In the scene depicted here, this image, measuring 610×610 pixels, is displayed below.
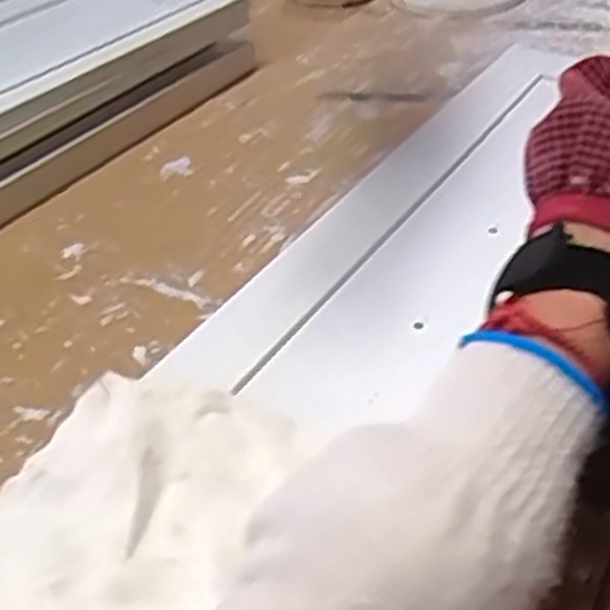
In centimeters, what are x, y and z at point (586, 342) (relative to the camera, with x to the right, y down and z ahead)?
(8.5, 1.1, 26.1)

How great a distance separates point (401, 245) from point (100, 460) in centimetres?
21.1

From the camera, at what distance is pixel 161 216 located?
0.53 metres

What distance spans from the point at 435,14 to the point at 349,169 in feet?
0.98

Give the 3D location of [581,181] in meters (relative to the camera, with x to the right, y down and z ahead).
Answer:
(0.094, -0.042, 0.292)

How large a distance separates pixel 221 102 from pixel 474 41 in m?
0.23

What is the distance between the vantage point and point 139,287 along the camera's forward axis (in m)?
0.48

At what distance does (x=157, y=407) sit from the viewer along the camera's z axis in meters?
0.34

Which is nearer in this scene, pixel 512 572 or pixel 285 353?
pixel 512 572

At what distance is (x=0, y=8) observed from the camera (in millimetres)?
685

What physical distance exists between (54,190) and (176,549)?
32.2cm

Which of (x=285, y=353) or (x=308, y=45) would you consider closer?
(x=285, y=353)

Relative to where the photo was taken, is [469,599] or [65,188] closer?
[469,599]

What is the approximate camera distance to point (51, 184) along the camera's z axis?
0.56m

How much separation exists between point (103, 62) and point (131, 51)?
0.03 metres

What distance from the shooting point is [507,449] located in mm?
241

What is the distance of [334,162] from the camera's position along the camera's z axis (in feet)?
1.86

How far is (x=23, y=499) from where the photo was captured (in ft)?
1.08

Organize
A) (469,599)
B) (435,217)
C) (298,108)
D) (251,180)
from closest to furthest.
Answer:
1. (469,599)
2. (435,217)
3. (251,180)
4. (298,108)

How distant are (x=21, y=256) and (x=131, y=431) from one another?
0.22 metres

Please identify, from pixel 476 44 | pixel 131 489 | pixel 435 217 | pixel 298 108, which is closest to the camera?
pixel 131 489

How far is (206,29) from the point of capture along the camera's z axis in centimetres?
64.4

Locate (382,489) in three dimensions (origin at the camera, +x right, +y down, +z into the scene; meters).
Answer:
(0.021, 0.050, 0.238)
